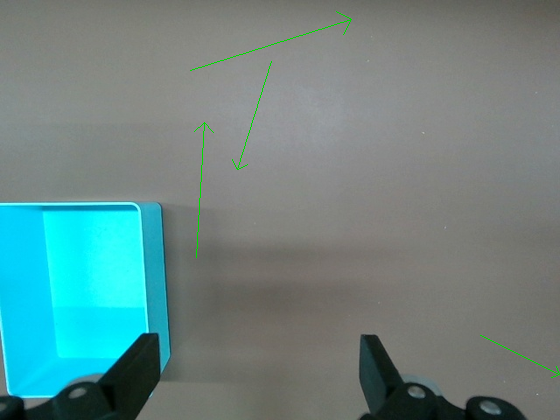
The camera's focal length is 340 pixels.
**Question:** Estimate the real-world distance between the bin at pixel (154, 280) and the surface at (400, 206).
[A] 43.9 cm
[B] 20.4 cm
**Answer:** [A]

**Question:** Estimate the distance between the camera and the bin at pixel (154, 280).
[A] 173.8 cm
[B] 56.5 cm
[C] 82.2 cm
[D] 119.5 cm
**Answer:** [B]

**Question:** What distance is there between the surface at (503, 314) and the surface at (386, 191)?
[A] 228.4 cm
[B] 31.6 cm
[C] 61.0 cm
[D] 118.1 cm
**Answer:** [B]

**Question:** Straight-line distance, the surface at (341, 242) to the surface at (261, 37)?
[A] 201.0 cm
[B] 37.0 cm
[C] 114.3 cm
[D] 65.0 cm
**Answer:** [B]

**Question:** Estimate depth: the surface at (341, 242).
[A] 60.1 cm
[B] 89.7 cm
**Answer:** [A]

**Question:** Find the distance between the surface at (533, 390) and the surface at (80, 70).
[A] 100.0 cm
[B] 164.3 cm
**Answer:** [A]

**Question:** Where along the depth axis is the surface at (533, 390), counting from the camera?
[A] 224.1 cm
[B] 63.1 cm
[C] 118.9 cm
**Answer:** [B]

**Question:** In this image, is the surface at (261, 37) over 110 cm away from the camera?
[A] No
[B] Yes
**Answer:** [A]

